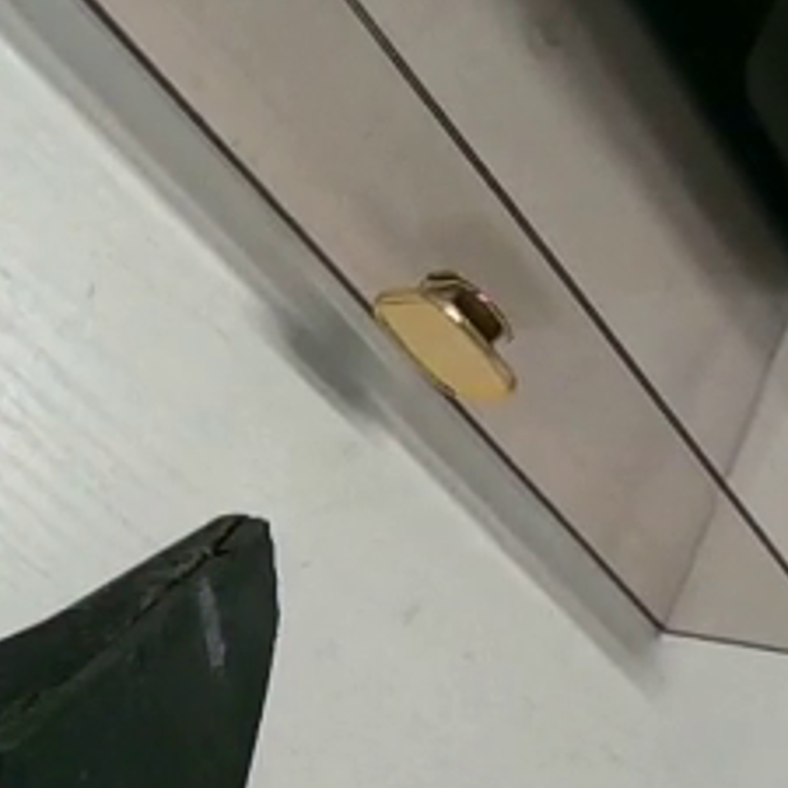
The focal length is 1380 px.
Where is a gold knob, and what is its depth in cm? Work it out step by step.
Position in the image: (453, 330)
Edges: (414, 287), (509, 391)
Size in the image = sqrt((509 - 414)^2 + (391 - 287)^2) = 141 px
Physical size ≈ 3.4 cm
Distance = focal length * physical size / size in the image = 1380 * 3.4 / 141 = 33.3 cm
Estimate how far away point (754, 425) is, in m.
0.502
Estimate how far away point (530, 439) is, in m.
0.406
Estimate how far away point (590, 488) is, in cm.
42.7
